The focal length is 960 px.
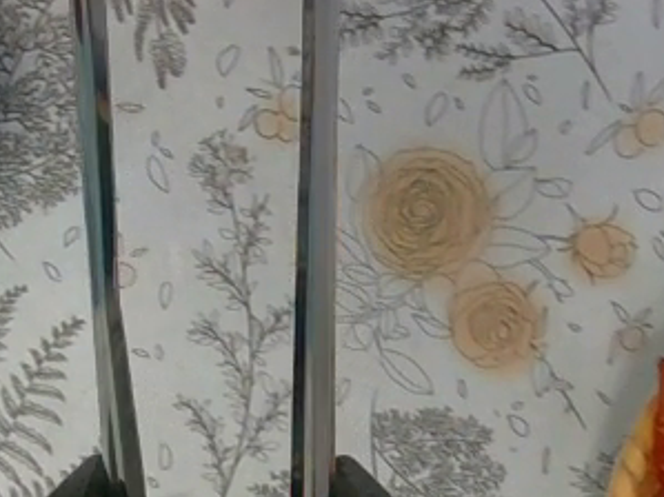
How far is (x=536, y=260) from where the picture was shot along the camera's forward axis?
0.303 metres

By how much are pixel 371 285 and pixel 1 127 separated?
0.396 ft

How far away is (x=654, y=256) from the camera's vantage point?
308mm

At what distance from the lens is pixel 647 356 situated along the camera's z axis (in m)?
0.310

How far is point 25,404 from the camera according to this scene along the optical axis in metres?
0.288

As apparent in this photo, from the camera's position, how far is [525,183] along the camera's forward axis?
301 mm

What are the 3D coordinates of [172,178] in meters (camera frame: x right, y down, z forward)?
(-0.048, -0.020, 0.288)

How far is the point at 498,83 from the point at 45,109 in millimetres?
134

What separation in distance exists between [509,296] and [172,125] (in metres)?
0.115

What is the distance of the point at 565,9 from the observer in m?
0.297

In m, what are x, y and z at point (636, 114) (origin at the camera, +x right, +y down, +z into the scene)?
(0.089, -0.039, 0.303)

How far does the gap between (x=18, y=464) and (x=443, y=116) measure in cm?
16.9

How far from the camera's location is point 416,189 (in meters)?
0.297

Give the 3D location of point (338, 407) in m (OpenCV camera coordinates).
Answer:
(0.002, 0.050, 0.300)

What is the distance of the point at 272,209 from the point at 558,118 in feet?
0.293

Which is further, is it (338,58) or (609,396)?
(609,396)

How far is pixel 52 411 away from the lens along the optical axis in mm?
289

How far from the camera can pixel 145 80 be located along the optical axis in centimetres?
28.4

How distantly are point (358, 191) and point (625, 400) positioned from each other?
108 mm
